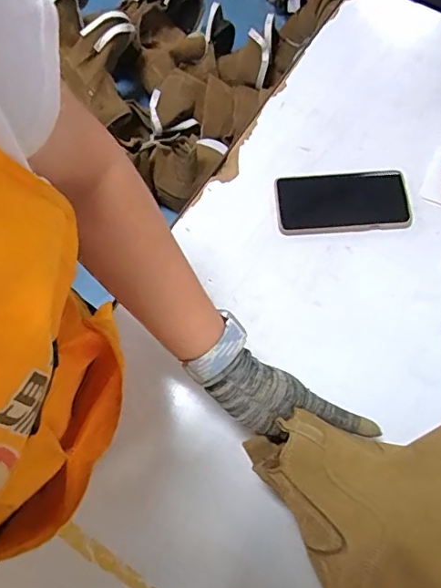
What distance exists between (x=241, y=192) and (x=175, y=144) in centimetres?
76.9

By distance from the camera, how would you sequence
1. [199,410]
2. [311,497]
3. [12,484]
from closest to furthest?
[12,484] < [311,497] < [199,410]

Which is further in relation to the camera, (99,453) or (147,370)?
(147,370)

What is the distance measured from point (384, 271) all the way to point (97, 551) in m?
0.442

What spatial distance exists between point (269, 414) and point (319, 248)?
0.249 metres

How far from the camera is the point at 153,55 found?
63.38 inches

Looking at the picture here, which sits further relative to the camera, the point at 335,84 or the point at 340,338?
the point at 335,84

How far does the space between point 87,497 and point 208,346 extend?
24.3 cm

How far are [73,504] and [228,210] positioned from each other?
1.271 feet

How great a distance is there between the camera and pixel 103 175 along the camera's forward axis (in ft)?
1.182

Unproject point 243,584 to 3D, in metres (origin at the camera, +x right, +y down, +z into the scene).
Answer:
(0.023, 0.292, 0.512)

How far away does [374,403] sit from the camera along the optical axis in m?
0.561

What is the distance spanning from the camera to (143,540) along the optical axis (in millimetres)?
528

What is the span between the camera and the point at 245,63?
163.0cm

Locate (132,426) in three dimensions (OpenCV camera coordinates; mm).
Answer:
(-100, 150, 577)

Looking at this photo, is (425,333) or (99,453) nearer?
(99,453)

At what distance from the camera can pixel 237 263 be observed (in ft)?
2.016

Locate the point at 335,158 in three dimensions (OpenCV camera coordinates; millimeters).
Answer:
(151, -178, 665)

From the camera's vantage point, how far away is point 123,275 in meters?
0.404

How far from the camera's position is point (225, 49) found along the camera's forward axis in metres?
1.690

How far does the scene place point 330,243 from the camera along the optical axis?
0.625 m

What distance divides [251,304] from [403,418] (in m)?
0.209

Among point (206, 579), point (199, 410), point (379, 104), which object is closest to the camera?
point (206, 579)
